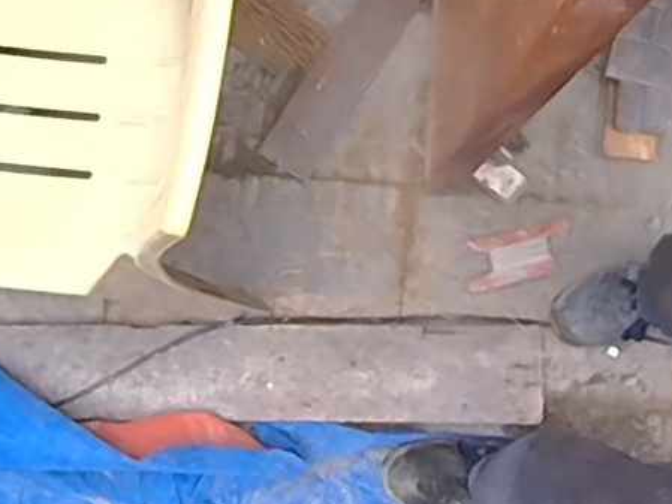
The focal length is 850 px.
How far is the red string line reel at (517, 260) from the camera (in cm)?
127.3
